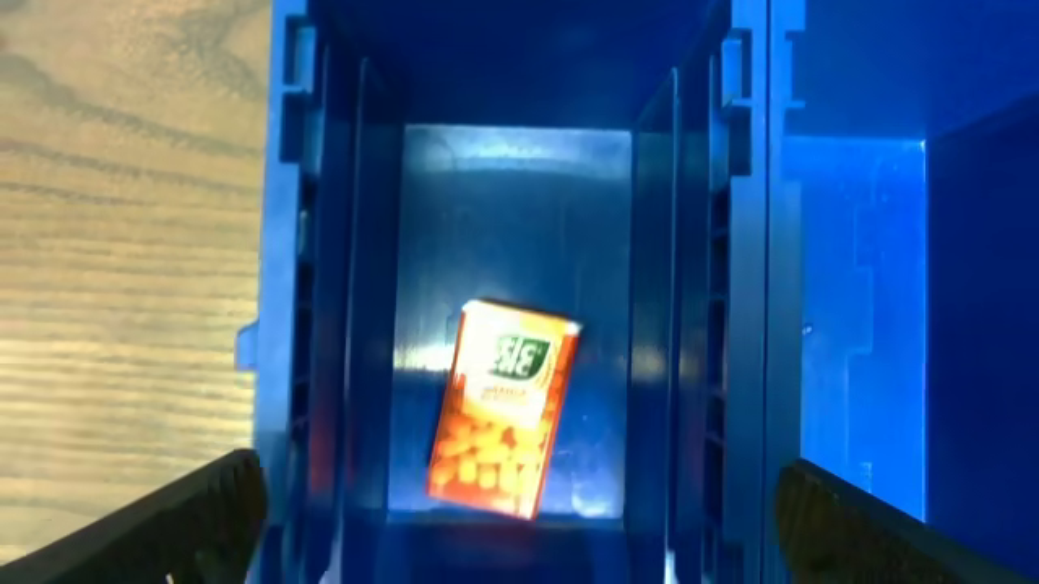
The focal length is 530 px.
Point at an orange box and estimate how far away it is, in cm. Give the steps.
Location: (517, 343)
Endpoints: (479, 506), (523, 310)
Apparent size = √((523 - 479)² + (506 - 310)²) = 201 px
Real size ≈ 6.2 cm
Depth = focal length · real size / apparent size = 530 · 6.2 / 201 = 16.3 cm
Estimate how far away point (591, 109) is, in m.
0.167
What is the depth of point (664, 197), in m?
0.143
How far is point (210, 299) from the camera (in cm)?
18.8
